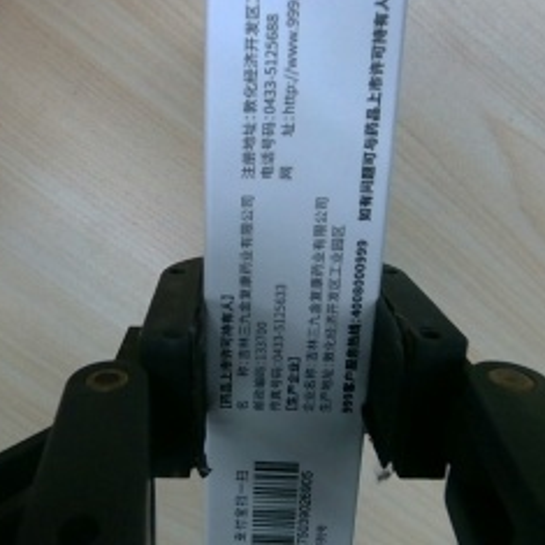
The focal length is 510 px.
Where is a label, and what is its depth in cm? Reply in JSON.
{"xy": [304, 42], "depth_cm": 6.0}
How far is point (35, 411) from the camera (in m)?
0.220
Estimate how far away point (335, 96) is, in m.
0.062
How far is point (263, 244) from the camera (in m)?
0.067
